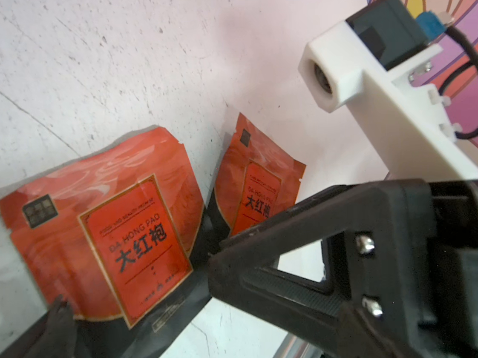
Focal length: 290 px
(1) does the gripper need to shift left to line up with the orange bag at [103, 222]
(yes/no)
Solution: yes
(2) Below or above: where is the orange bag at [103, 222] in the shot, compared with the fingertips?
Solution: above
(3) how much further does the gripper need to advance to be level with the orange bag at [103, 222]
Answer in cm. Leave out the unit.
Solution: 3.0
